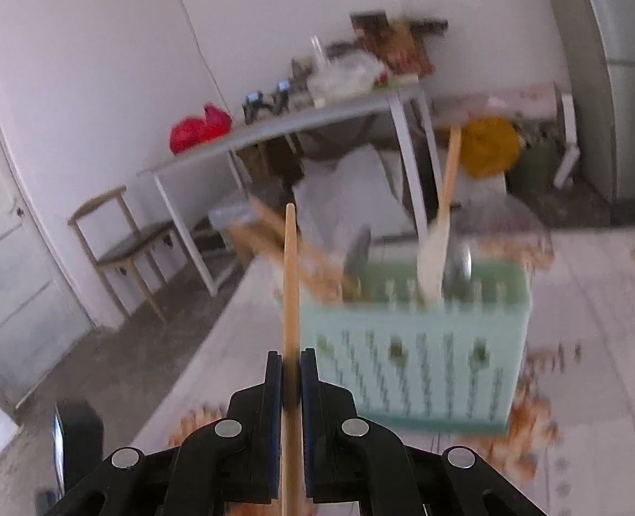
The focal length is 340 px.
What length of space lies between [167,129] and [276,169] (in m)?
0.854

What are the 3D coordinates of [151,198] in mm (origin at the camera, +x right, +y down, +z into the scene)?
(-1050, -392, 1942)

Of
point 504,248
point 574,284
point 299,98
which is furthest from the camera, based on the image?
point 299,98

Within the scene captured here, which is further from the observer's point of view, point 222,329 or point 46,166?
point 46,166

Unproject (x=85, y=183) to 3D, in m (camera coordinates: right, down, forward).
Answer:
(-1.331, -0.456, 1.587)

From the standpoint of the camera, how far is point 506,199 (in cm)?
122.3

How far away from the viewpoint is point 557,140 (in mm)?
1448

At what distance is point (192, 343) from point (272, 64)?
190.3 centimetres

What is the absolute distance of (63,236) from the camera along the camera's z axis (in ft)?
4.887

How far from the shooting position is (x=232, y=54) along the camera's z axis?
7.064ft

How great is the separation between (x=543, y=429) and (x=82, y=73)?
8.034 ft

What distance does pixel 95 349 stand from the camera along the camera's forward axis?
1.521m

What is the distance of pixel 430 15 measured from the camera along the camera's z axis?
1.534 metres

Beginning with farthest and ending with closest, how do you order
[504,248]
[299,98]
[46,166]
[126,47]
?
1. [126,47]
2. [46,166]
3. [299,98]
4. [504,248]

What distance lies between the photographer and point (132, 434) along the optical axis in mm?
954

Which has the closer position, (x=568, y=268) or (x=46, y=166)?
(x=568, y=268)

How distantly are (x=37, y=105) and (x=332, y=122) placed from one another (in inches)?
71.15

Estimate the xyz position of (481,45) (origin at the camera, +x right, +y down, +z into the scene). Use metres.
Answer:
(0.976, -1.258, 1.519)

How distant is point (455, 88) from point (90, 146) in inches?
86.75

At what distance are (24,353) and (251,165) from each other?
69.34 inches

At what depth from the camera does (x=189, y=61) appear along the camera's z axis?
2.169 m

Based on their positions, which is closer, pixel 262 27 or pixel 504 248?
pixel 504 248

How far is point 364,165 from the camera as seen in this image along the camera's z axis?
1.516 m
